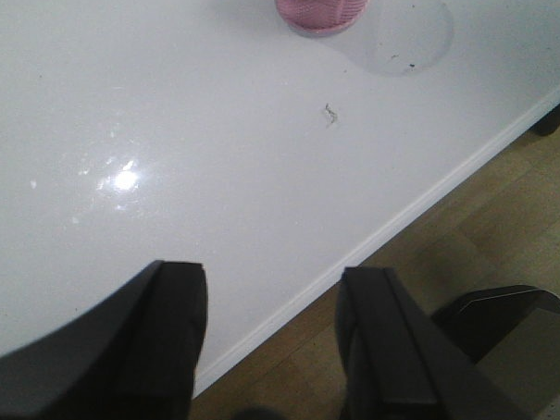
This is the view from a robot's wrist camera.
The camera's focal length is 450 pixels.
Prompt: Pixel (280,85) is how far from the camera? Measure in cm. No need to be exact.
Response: approx. 36 cm

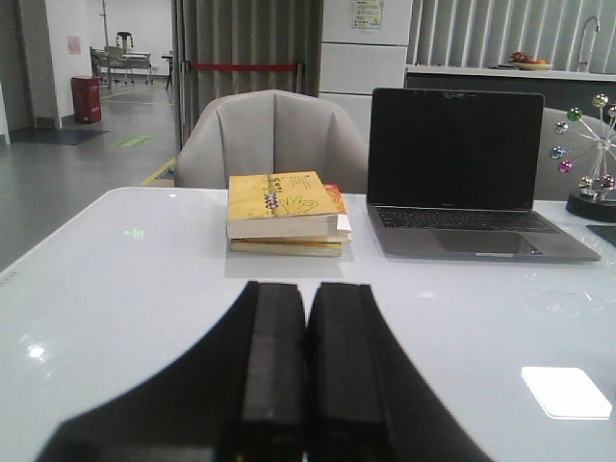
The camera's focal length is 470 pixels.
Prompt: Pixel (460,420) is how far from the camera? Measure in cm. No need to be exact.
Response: approx. 37 cm

